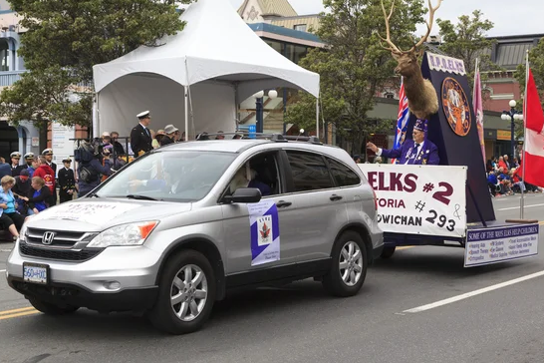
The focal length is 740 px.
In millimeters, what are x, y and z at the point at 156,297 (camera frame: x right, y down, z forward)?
(-970, 979, 6238)

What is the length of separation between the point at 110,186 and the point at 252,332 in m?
2.12

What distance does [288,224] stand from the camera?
7547mm

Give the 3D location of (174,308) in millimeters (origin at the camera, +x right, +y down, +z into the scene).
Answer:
(-853, 1116, 6500)

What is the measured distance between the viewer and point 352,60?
101ft

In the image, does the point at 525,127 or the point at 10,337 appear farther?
the point at 525,127

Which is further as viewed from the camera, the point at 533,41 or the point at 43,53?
the point at 533,41

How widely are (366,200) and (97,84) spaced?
10.9m

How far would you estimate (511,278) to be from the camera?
991 centimetres

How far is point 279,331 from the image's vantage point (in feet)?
22.4

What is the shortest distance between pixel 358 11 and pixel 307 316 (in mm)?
24978

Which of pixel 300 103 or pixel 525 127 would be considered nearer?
pixel 525 127

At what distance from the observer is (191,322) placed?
6578 millimetres

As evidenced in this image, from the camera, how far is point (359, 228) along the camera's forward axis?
28.3 ft

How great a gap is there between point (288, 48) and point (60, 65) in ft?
72.0

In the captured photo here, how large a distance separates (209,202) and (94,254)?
1217 mm

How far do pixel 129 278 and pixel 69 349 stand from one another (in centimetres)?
78

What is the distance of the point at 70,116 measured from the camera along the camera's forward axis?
2134cm

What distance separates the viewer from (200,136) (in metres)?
8.71

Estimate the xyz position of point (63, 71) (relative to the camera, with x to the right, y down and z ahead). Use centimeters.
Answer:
(-586, -309, 2077)

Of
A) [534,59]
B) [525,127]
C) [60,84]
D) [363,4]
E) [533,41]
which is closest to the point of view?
[525,127]

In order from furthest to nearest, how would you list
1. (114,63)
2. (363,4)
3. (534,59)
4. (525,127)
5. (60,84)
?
(534,59)
(363,4)
(60,84)
(114,63)
(525,127)

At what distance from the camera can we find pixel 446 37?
42424 mm
